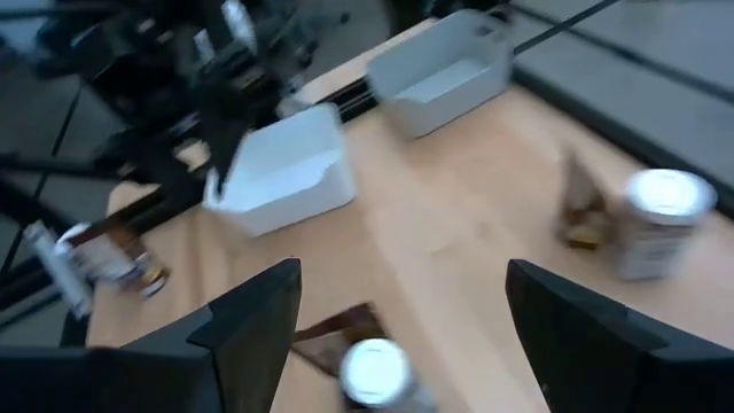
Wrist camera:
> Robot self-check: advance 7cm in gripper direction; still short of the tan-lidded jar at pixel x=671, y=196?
Yes.
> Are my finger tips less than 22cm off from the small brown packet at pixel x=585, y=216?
No.
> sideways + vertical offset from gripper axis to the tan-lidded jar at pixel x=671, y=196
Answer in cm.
21.0cm right; 3.0cm down.
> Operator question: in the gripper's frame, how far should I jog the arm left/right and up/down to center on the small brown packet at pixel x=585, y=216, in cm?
19.2cm right; 7.2cm down.
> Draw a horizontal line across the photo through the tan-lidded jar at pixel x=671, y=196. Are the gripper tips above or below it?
Below.
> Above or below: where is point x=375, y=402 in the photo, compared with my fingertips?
Below.
